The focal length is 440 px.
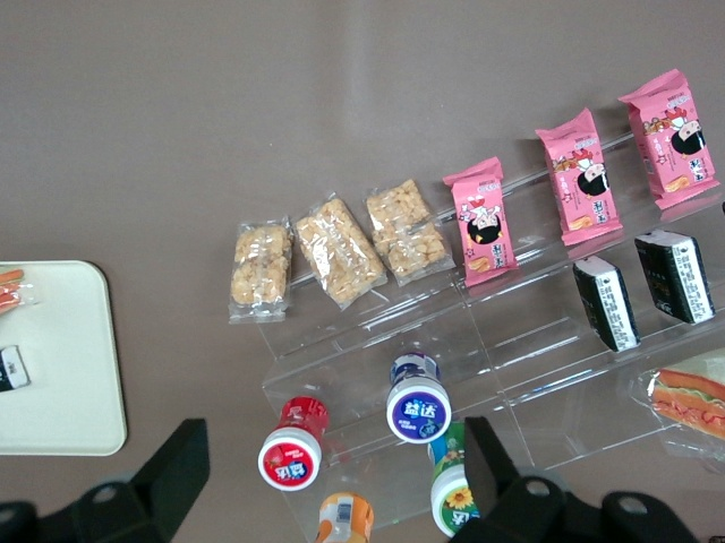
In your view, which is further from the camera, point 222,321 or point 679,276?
point 222,321

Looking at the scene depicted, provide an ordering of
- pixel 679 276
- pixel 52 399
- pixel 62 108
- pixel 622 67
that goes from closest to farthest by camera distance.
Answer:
pixel 679 276
pixel 622 67
pixel 62 108
pixel 52 399

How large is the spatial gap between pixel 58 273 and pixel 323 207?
35.4 cm

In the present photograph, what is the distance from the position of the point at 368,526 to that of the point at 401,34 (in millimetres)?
498

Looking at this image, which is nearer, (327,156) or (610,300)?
(610,300)

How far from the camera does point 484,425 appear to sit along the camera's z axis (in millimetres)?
130

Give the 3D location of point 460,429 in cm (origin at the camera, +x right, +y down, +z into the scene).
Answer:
(8.0, 13.5, 37.4)

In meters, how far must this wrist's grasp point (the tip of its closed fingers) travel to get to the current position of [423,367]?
0.26

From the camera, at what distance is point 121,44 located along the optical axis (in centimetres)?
49.6

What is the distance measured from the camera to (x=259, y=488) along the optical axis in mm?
587

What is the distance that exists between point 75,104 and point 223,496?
533 mm

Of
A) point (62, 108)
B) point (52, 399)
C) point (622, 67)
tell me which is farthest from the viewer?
point (52, 399)

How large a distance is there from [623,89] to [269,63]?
39.1cm

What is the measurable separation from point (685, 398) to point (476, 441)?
31.6 centimetres

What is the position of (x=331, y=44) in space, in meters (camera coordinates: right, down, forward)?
(-0.040, -0.253, 0.482)

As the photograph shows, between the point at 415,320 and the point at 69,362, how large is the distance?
455 mm

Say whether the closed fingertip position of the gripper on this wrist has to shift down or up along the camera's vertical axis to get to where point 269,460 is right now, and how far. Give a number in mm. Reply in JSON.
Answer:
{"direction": "down", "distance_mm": 114}

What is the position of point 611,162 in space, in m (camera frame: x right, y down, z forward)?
(0.271, -0.122, 0.481)

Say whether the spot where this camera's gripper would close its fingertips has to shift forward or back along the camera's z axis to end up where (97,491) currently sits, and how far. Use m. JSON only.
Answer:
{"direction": "back", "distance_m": 0.059}

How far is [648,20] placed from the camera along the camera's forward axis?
0.46 metres

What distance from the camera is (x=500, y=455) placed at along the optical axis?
4.45 inches

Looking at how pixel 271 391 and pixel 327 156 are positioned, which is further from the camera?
pixel 271 391

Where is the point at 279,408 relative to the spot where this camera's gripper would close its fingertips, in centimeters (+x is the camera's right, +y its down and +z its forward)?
(-10.4, 12.3, 40.6)

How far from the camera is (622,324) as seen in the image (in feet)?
1.21

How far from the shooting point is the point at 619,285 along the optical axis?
36.3cm

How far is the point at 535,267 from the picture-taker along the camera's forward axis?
0.51 meters

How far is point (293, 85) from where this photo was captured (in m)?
0.49
